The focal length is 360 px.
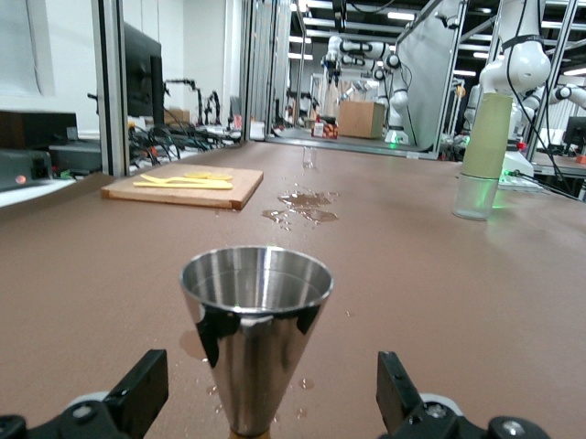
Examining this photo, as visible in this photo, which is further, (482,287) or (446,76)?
(446,76)

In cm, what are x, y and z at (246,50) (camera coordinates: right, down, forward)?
(-23.9, -83.6, 170.8)

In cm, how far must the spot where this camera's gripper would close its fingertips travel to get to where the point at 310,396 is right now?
7.4

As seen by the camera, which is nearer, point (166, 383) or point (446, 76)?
point (166, 383)

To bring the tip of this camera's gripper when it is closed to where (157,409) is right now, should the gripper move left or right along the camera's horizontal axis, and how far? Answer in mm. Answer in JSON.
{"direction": "left", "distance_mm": 45}

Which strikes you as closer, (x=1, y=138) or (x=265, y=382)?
(x=265, y=382)

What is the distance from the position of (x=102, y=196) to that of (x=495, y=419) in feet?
2.094

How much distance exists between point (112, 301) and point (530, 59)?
3.860 feet

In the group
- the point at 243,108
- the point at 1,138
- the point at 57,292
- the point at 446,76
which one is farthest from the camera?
the point at 446,76

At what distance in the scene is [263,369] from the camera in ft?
0.481

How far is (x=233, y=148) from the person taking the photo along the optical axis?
1.529 metres

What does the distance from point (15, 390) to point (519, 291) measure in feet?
1.486

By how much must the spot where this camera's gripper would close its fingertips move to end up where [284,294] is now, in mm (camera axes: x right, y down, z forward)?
(5, -28, 5)

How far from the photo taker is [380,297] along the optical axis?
349 millimetres

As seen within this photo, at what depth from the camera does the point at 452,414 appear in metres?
0.102

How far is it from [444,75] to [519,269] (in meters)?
2.312

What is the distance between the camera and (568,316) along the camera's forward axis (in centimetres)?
34.6

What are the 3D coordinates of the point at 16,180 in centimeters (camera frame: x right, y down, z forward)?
(-49.0, -7.5, 61.5)

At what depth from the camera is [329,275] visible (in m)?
0.161

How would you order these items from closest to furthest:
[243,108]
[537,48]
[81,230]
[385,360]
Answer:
[385,360], [81,230], [537,48], [243,108]

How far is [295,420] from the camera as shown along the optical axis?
7.90 inches

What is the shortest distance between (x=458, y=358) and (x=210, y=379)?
0.184 m

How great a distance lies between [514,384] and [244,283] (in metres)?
0.209

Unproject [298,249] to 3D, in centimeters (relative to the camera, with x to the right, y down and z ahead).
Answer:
(0.4, 3.3, 45.4)

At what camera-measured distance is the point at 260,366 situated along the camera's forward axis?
14.5cm

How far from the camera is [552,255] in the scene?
20.56 inches

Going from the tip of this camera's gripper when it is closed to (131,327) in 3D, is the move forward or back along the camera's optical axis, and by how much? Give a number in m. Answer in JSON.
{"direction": "forward", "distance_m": 0.103}
